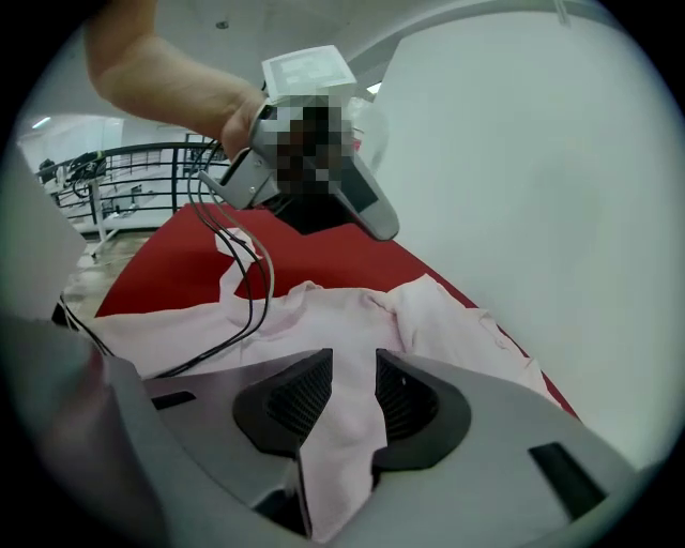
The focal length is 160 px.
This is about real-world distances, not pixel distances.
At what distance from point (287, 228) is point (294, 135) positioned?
0.367 meters

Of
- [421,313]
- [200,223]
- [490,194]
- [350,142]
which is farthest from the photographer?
[490,194]

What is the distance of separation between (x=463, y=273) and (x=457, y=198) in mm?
248

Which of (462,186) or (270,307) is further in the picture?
(462,186)

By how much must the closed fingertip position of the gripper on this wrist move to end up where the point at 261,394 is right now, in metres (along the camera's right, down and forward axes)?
(-0.030, -0.001, -0.053)

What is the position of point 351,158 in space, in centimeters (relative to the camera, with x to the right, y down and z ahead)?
(0.2, -8.0, 10.0)

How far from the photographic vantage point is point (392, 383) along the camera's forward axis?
0.082 meters

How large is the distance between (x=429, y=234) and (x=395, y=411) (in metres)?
0.582

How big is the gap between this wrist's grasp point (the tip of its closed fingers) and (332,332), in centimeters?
8.0

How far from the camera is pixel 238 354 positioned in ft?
0.424

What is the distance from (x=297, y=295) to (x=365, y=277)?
0.544ft

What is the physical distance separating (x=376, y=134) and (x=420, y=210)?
17.01 inches

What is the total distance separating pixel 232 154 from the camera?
0.109m

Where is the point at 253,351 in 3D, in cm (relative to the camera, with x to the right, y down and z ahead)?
(-9.5, 7.9, 13.8)

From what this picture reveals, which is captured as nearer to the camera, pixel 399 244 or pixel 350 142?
pixel 350 142

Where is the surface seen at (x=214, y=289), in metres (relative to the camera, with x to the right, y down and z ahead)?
(-0.188, 0.024, 0.188)

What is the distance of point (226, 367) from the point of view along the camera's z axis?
0.374 feet

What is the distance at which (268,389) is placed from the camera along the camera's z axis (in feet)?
0.190

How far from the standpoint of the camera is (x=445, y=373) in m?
0.066

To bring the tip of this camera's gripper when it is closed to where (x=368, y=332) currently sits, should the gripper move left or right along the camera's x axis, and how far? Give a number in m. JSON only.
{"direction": "right", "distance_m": 0.032}

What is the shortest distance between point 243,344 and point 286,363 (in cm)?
9.3

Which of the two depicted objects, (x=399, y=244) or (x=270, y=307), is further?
(x=399, y=244)

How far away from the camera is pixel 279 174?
11.1cm

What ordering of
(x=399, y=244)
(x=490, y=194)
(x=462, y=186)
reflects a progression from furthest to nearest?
(x=399, y=244) → (x=462, y=186) → (x=490, y=194)

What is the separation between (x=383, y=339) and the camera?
0.653 feet

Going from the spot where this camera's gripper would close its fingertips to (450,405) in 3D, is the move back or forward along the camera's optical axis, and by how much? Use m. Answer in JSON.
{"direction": "back", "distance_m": 0.063}

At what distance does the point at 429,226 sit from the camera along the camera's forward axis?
21.48 inches
